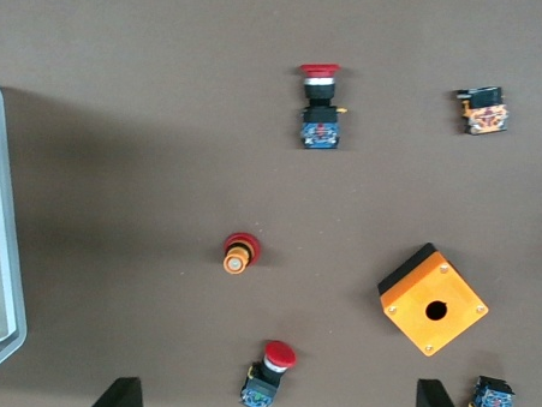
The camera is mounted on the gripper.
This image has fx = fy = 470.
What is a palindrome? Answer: A palindrome is a word or phrase that reads the same forwards and backwards, such as "level".
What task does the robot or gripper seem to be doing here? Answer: It seems to be picking up or sorting push-button parts, perhaps to assemble them.
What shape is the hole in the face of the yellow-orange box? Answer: The hole is round.
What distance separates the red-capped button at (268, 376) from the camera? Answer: About 510 millimetres.
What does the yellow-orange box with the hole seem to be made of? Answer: Probably plastic
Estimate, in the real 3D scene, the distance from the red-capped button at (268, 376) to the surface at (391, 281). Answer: ~173 millimetres
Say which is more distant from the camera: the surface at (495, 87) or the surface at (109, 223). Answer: The surface at (109, 223) is deeper.
